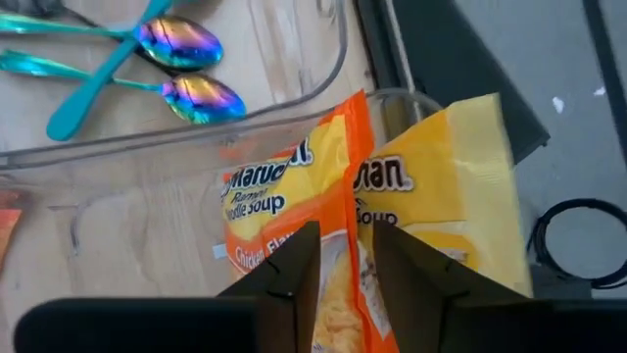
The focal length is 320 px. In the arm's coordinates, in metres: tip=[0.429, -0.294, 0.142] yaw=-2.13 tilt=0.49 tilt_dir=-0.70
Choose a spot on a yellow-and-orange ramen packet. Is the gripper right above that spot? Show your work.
Yellow-and-orange ramen packet: at (284, 216)
Spot straight below the gripper: (337, 230)
Offset right in the picture ≈ -0.021 m
Offset up in the picture ≈ 0.006 m
Picture right, in the arm's axes = (cos(yaw), sin(yaw)) = (cos(-2.13), sin(-2.13)) = (-0.531, -0.848)
Picture up, in the arm's axes = (-sin(yaw), cos(yaw)) = (0.848, -0.531)
Move = offset right · picture right + offset up · picture up = -0.021 · (-0.531, -0.848) + 0.006 · (0.848, -0.531) = (0.016, 0.015) m
New position = tip + move = (0.429, -0.294) + (0.016, 0.015) = (0.445, -0.279) m
Distance to move = √(0.016² + 0.015²) = 0.022 m
Lined up (within 0.02 m)? 0.022 ≥ 0.02, so no
